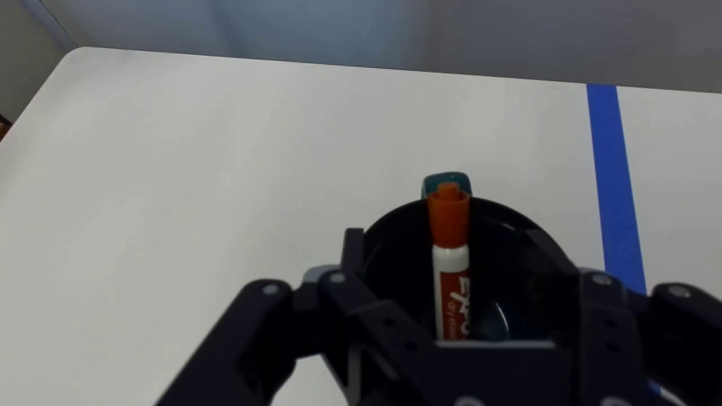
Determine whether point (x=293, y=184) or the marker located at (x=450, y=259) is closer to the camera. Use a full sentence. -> Of point (x=293, y=184) and the marker located at (x=450, y=259), the shallower in depth is the marker located at (x=450, y=259).
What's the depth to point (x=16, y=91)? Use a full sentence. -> Along the camera's viewing axis, point (x=16, y=91) is 129.2 centimetres out.
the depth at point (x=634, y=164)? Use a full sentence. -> In camera coordinates, point (x=634, y=164) has a depth of 30.7 centimetres.
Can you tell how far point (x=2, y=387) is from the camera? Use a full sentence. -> The photo places point (x=2, y=387) at a depth of 26.2 centimetres.
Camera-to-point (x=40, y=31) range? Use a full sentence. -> From where the picture was taken, point (x=40, y=31) is about 133.3 centimetres away.
